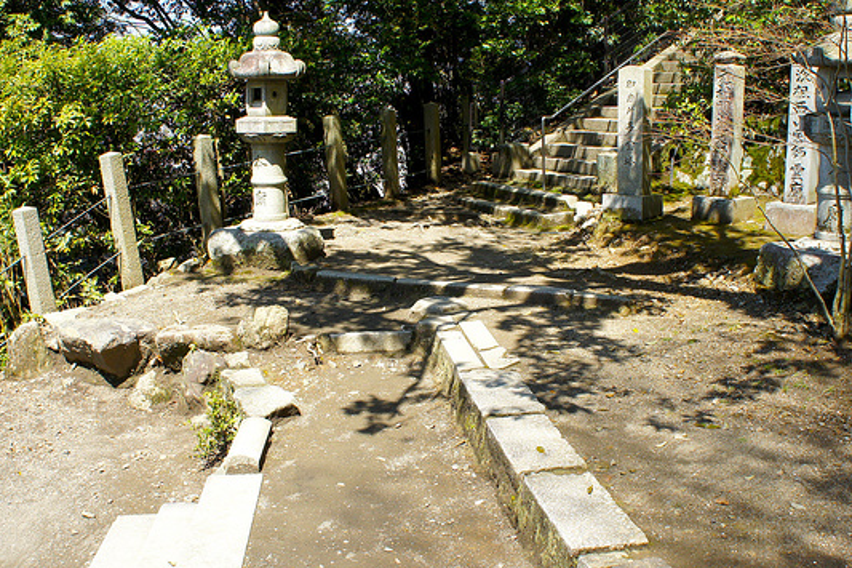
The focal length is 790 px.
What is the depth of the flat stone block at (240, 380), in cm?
600.0
